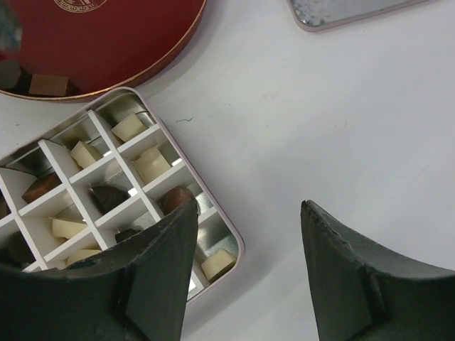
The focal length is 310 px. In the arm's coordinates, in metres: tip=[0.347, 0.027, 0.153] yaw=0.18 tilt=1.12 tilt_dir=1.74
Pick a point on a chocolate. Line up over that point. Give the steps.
Chocolate: pixel (46, 182)
Going straight down, the gripper lands at: (246, 224)
Offset right in the image ~ -0.173 m
Offset up in the image ~ 0.032 m
Image right, in the arm's axes = (cos(yaw), sin(yaw)) = (cos(0.18), sin(0.18)) = (0.984, 0.179)
Image up, in the arm's axes = (-sin(yaw), cos(yaw)) = (-0.179, 0.984)
Move = offset right * image right + offset up * image up = -0.173 * (0.984, 0.179) + 0.032 * (-0.179, 0.984) = (-0.176, 0.001) m
New position = tip + move = (0.347, 0.027) + (-0.176, 0.001) = (0.171, 0.028) m
Length of the move = sqrt((-0.176)**2 + 0.001**2) = 0.176 m
Lined up already (within 0.02 m)? 0.176 >= 0.02, so no
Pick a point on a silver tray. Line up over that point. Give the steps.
Silver tray: pixel (3, 181)
Going straight down, the gripper lands at: (246, 224)
Offset right in the image ~ -0.198 m
Offset up in the image ~ 0.031 m
Image right, in the arm's axes = (cos(yaw), sin(yaw)) = (cos(0.18), sin(0.18)) = (0.984, 0.179)
Image up, in the arm's axes = (-sin(yaw), cos(yaw)) = (-0.179, 0.984)
Move = offset right * image right + offset up * image up = -0.198 * (0.984, 0.179) + 0.031 * (-0.179, 0.984) = (-0.200, -0.005) m
New position = tip + move = (0.347, 0.027) + (-0.200, -0.005) = (0.147, 0.022) m
Length of the move = sqrt((-0.200)**2 + (-0.005)**2) = 0.200 m
Lined up already (within 0.02 m)? 0.200 >= 0.02, so no
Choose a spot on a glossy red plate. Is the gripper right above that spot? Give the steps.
Glossy red plate: pixel (101, 42)
Going straight down, the gripper lands at: (246, 224)
Offset right in the image ~ -0.157 m
Offset up in the image ~ 0.192 m
Image right, in the arm's axes = (cos(yaw), sin(yaw)) = (cos(0.18), sin(0.18)) = (0.984, 0.179)
Image up, in the arm's axes = (-sin(yaw), cos(yaw)) = (-0.179, 0.984)
Move = offset right * image right + offset up * image up = -0.157 * (0.984, 0.179) + 0.192 * (-0.179, 0.984) = (-0.189, 0.161) m
New position = tip + move = (0.347, 0.027) + (-0.189, 0.161) = (0.158, 0.188) m
Length of the move = sqrt((-0.189)**2 + 0.161**2) = 0.248 m
Lined up (within 0.02 m)? 0.248 >= 0.02, so no
